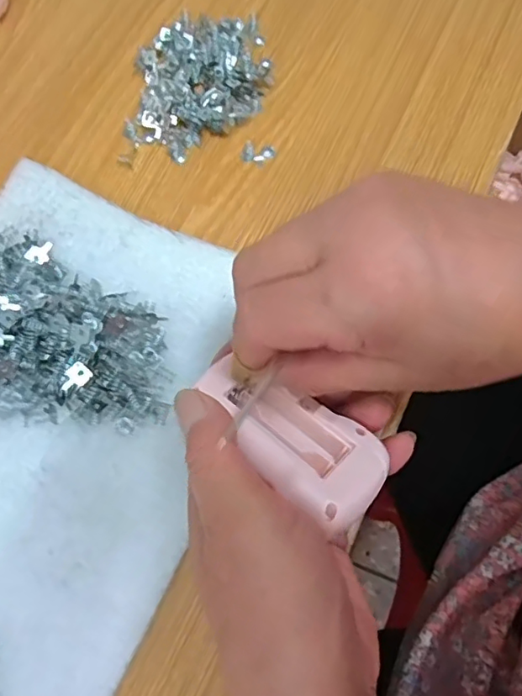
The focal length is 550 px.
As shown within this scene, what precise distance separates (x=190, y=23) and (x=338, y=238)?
0.266m

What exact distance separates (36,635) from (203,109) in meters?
0.298

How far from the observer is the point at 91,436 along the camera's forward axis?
0.868 ft

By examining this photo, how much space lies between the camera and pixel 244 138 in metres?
0.337

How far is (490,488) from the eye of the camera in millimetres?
368

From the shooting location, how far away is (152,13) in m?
0.382

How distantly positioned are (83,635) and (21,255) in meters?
0.189

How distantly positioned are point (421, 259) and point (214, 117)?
8.28 inches

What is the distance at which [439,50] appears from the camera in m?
0.367

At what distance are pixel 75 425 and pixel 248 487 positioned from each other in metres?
0.120

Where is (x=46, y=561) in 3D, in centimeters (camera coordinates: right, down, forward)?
(-9.9, 9.8, 24.7)

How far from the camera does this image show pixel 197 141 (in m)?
0.333

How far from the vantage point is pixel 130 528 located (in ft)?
0.827

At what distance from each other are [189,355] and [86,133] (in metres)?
0.168

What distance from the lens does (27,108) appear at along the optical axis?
0.343m

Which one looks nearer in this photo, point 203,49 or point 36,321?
point 36,321

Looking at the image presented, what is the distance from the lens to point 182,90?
33.6 cm

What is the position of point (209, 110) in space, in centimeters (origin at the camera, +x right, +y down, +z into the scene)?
(-3.2, -14.7, 33.5)

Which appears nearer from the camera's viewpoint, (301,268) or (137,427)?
(301,268)

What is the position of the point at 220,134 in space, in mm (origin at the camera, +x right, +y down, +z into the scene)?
(-25, -132, 335)

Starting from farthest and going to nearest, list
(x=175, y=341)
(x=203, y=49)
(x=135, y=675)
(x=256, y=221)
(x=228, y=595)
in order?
(x=203, y=49) → (x=256, y=221) → (x=175, y=341) → (x=135, y=675) → (x=228, y=595)

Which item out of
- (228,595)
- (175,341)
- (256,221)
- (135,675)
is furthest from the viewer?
(256,221)

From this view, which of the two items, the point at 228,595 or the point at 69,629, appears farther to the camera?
the point at 69,629
